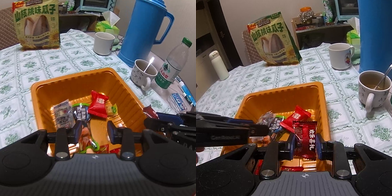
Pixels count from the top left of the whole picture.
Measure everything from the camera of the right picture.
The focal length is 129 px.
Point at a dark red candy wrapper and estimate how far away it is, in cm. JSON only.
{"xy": [305, 136], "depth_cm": 14.0}
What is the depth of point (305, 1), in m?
1.010
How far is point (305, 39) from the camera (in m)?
1.174
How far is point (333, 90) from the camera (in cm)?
37.5
